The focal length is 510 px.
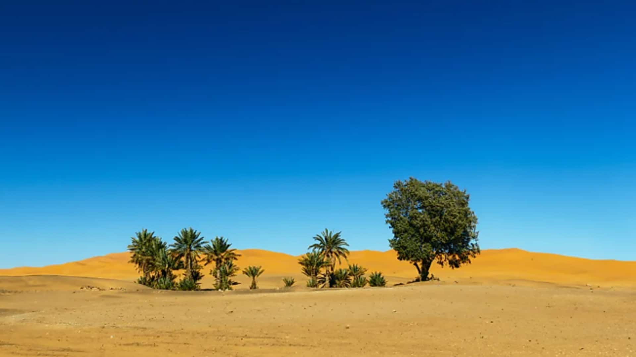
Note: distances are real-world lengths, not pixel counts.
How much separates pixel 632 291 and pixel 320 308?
77.2 ft

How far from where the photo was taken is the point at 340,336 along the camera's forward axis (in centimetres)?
1781

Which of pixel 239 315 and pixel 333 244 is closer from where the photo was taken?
pixel 239 315

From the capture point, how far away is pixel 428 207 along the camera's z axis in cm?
5028

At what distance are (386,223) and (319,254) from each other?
26.0ft

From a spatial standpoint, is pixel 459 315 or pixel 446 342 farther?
pixel 459 315

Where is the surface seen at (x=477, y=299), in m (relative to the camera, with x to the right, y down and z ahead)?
(9.12, 6.89, 28.89)

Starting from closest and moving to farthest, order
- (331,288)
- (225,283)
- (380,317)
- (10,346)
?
1. (10,346)
2. (380,317)
3. (331,288)
4. (225,283)

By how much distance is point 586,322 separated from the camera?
21.2 metres

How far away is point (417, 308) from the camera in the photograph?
25.3m

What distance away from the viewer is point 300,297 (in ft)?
104

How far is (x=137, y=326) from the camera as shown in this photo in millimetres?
20688

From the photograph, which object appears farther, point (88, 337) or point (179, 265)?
point (179, 265)

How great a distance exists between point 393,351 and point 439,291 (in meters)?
18.6

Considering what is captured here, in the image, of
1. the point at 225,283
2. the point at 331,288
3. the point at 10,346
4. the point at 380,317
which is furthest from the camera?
the point at 225,283

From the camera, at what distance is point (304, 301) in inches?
1155

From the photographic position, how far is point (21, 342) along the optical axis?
16578mm

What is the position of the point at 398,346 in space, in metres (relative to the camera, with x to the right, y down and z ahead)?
(2.49, 5.20, 15.68)

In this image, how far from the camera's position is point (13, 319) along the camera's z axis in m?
23.9

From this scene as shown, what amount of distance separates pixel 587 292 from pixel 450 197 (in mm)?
19813

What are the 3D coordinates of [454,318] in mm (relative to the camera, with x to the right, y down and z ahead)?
(5962, 6122, 22141)

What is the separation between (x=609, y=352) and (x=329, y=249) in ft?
134

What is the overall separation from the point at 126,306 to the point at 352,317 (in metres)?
13.6
